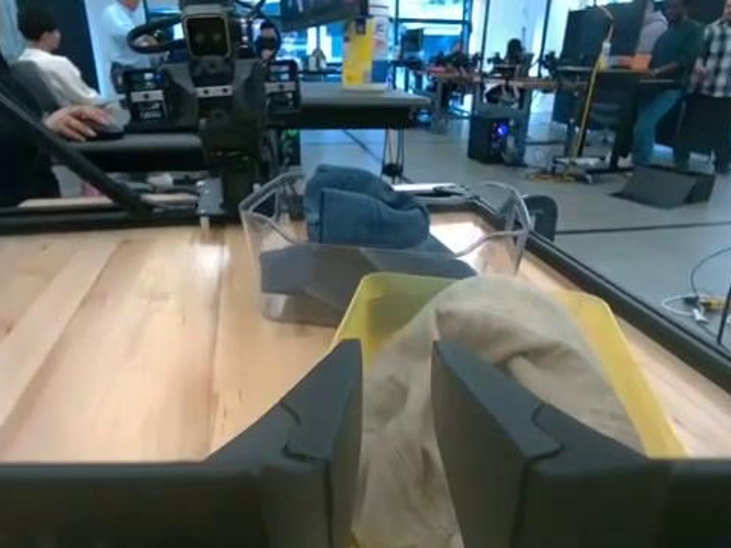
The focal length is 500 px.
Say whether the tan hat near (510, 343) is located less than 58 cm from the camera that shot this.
yes

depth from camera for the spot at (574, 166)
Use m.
It's 4.70 m away.

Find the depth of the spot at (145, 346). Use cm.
The camera is 42 cm from the spot at (145, 346).

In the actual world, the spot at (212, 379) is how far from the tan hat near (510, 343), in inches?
Approximately 9 in.

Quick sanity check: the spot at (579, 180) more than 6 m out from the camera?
no

